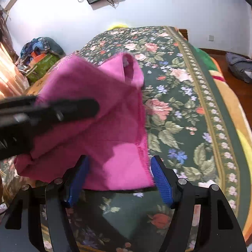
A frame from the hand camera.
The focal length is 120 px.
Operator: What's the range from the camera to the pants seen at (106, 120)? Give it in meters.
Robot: 0.143 m
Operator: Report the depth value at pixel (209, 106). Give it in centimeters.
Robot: 19.5 cm
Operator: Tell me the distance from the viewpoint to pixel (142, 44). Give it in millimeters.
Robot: 347 mm
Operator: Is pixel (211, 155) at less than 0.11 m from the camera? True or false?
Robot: false
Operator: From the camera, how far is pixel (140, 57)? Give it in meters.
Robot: 0.328 m
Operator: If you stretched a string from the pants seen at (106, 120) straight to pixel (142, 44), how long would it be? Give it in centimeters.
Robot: 35.4 cm
